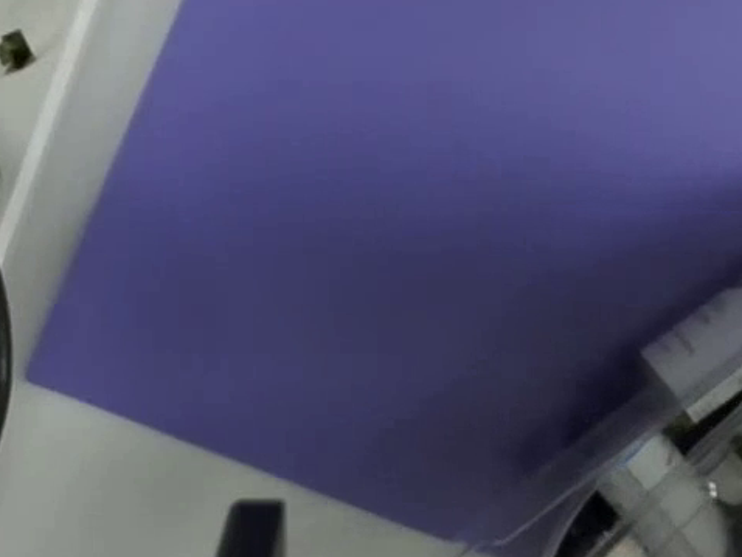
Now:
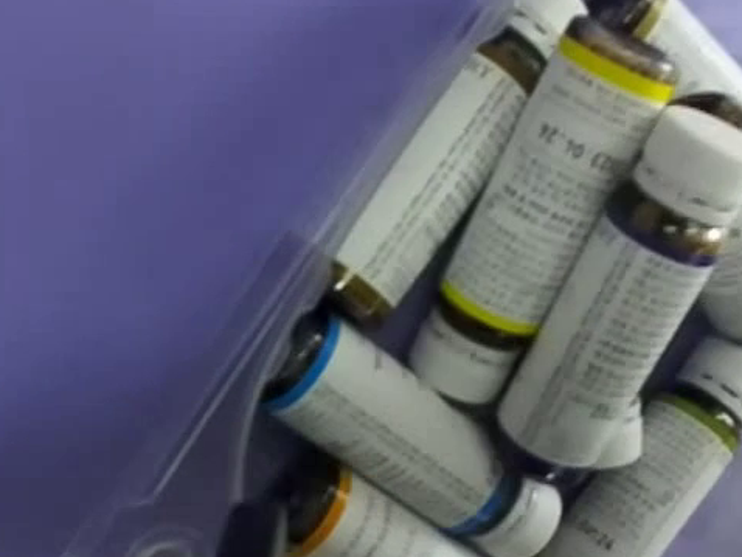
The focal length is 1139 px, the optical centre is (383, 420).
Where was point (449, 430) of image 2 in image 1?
[705, 519]
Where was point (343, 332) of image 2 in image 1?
[655, 435]
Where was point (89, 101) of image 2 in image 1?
[528, 221]
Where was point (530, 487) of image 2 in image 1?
out of view
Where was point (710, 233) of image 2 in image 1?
out of view
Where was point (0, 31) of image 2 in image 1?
[485, 164]
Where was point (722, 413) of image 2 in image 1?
out of view
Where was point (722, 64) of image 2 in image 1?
out of view
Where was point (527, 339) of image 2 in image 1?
out of view
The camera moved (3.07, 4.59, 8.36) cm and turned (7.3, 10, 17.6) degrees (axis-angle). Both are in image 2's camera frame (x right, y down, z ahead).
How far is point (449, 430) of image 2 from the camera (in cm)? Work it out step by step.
Match in image 1: (705, 519)
Lens distortion: small
Without the rotation = (705, 519) rotated by (-7.3, -10, -17.6) degrees = (540, 589)
Disparity in y = 589 − 430 = 159 px
Pixels from centre = 589 − 420 = 169 px
Depth = (focal length × move down − pixels from centre × move ahead) ÷ disparity = (1139 × 4.59 − 169 × 8.36) ÷ 159 = (5228.01 − 1412.84) ÷ 159 = 3815.17 ÷ 159 = 24.0 cm
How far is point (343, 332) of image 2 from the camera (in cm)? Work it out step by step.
Match in image 1: (655, 435)
Lens distortion: small
Without the rotation = (655, 435) rotated by (-7.3, -10, -17.6) degrees = (469, 525)
Disparity in y = 525 − 332 = 193 px
Pixels from centre = 525 − 420 = 105 px
Depth = (focal length × move down − pixels from centre × move ahead) ÷ disparity = (1139 × 4.59 − 105 × 8.36) ÷ 193 = (5228.01 − 877.8) ÷ 193 = 4350.21 ÷ 193 = 22.5 cm
